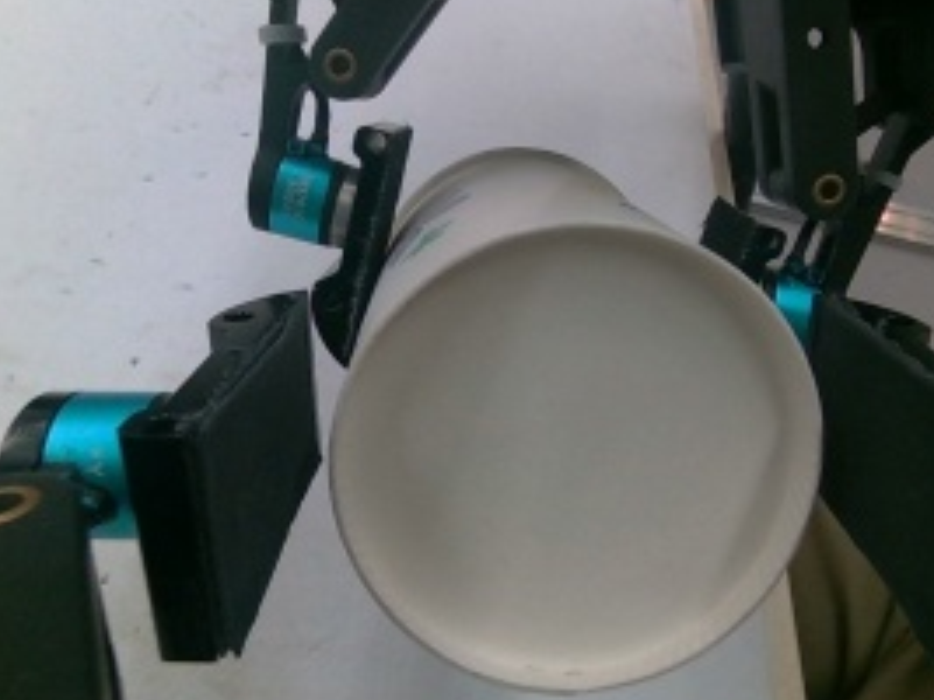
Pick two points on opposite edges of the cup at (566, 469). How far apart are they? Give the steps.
Physical size ≈ 5.0 cm
Endpoints: (490, 678), (656, 225)
Size in pixels = √((656 − 490)² + (678 − 225)²) = 482 px
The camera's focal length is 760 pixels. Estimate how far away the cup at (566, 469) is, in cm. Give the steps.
Depth = focal length × physical size / size in pixels = 760 × 5.0 / 482 = 7.9 cm
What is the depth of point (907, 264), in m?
1.108
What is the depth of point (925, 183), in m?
1.219
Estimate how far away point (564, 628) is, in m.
0.080
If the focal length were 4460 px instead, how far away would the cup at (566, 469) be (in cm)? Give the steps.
Depth = focal length × physical size / size in pixels = 4460 × 5.0 / 482 = 46.3 cm
